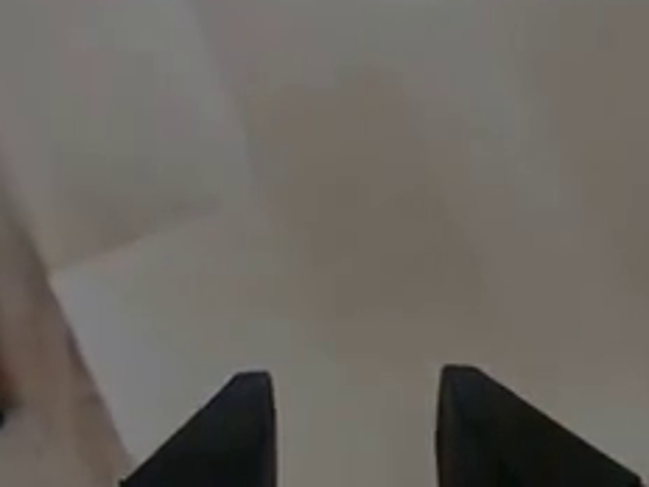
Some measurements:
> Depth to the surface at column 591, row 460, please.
8.0cm
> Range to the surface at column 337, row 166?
16.2cm
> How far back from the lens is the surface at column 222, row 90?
16.1cm
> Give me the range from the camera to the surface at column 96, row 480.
17.7cm
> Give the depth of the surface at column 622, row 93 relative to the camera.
15.5cm
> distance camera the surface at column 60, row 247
17.0cm
